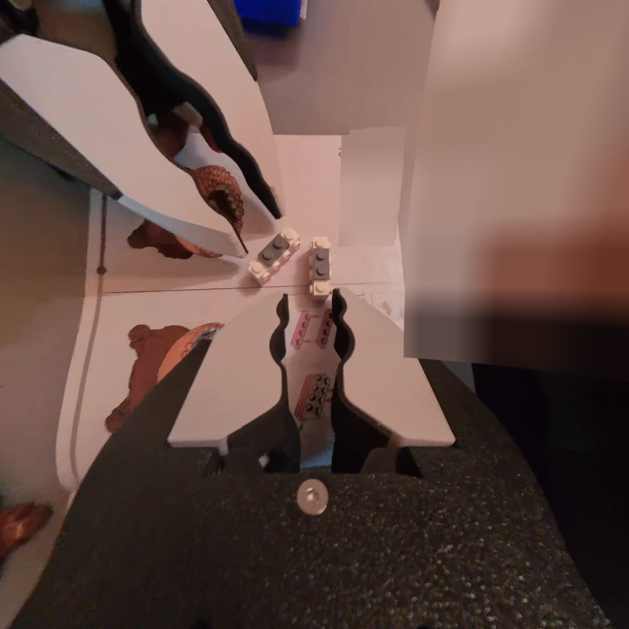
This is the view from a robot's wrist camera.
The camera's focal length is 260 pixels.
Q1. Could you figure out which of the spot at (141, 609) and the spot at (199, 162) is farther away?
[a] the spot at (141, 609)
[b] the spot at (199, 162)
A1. b

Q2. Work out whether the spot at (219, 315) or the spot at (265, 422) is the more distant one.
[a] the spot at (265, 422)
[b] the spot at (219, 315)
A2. b

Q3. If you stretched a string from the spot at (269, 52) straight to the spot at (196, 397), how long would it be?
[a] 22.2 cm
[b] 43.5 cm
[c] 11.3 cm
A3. a

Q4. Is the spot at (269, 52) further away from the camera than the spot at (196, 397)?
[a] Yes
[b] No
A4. a

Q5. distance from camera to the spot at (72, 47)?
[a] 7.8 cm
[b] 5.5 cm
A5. a

